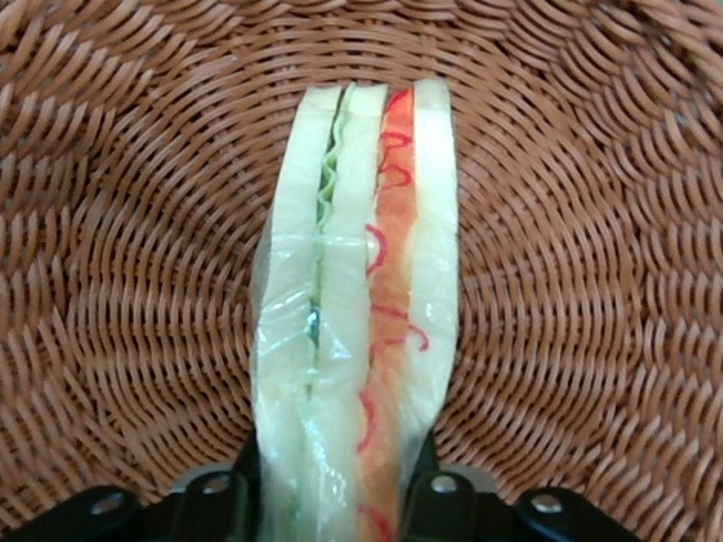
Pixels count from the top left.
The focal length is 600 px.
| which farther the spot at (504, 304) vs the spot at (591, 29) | the spot at (504, 304) |
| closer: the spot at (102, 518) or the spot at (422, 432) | the spot at (102, 518) |
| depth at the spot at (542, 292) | 22 centimetres |
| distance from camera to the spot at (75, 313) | 24 centimetres |
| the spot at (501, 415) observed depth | 23 centimetres |
